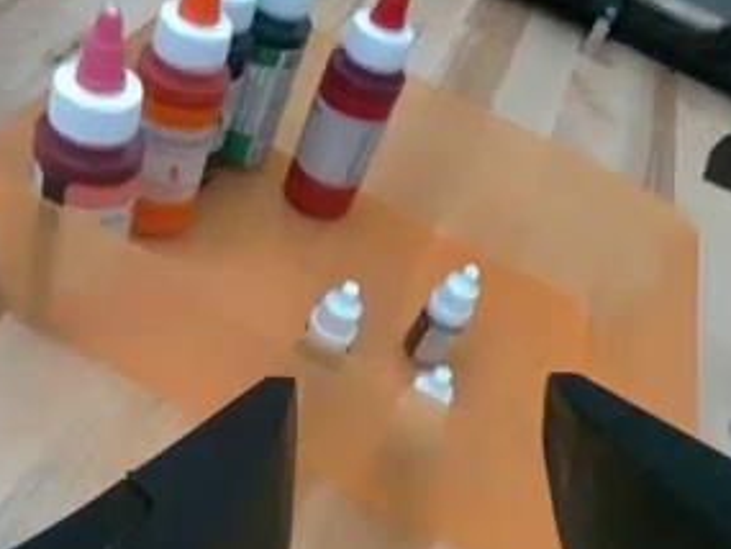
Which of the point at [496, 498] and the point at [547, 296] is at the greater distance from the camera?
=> the point at [547, 296]
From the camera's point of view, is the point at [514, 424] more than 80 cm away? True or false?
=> false
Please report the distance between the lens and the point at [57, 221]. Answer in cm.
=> 25.7 cm
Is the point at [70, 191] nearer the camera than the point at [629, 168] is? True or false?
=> true
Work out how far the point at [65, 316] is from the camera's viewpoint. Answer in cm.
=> 28.9 cm
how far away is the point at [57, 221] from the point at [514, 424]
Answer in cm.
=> 19.8 cm
